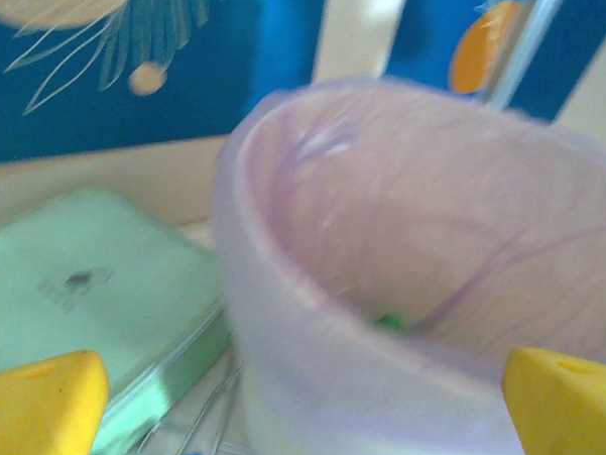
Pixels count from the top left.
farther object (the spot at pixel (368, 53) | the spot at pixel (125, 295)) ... the spot at pixel (368, 53)
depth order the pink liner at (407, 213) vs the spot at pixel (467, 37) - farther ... the spot at pixel (467, 37)
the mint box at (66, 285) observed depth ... 379 mm
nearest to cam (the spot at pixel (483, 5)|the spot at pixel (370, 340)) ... the spot at pixel (370, 340)
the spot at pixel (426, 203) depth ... 368 mm
